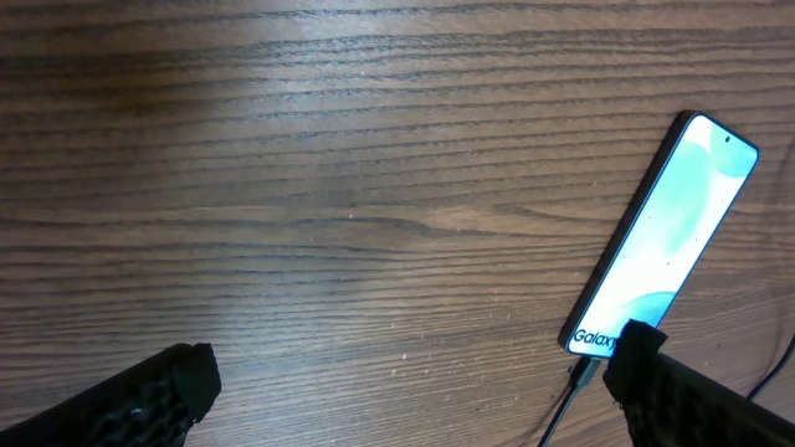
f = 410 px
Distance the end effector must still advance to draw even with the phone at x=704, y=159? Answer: The approach-axis offset between the TCP and the phone at x=704, y=159 is 15.2 centimeters.
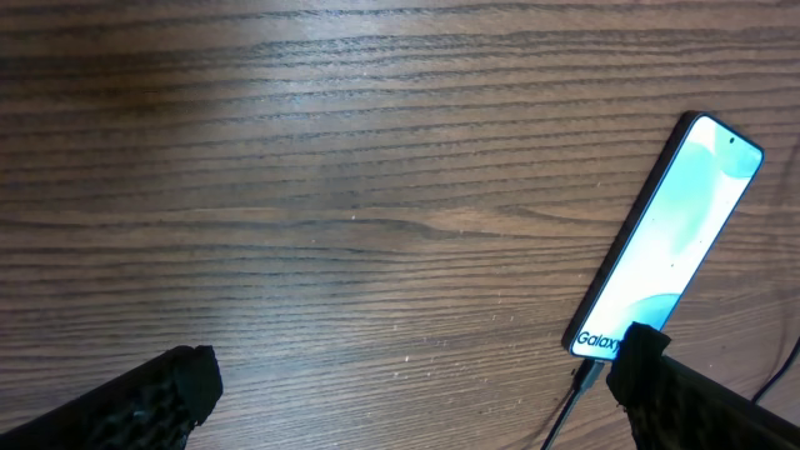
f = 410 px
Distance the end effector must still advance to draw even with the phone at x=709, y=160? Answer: The approach-axis offset between the TCP and the phone at x=709, y=160 is 15.2 centimeters.
